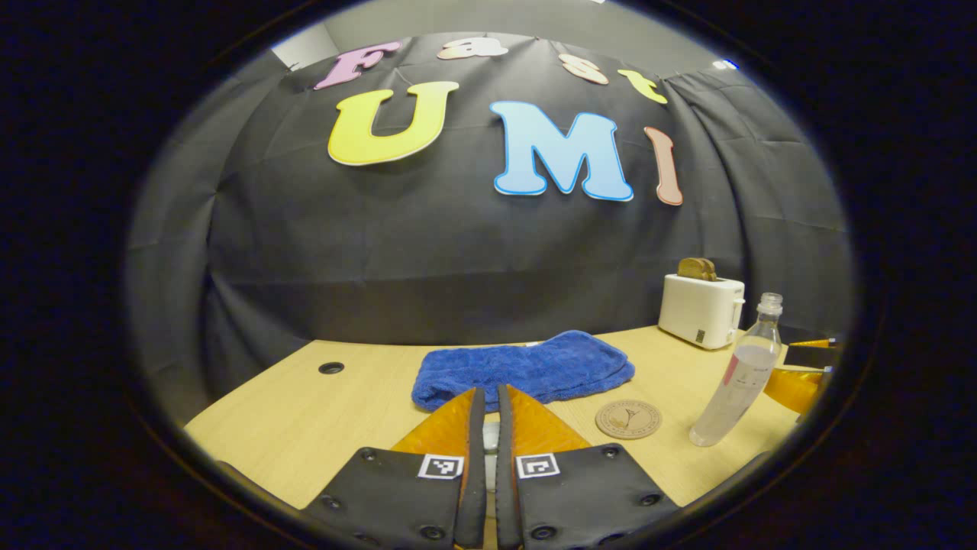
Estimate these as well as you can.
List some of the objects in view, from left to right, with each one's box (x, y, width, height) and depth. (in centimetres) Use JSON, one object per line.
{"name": "yellow letter U", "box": [327, 82, 132, 84], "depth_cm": 43.6}
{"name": "blue towel", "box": [411, 331, 224, 81], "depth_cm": 38.0}
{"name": "blue letter M", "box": [490, 101, 144, 100], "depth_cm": 50.8}
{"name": "round wooden coaster", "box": [595, 400, 67, 39], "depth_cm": 24.8}

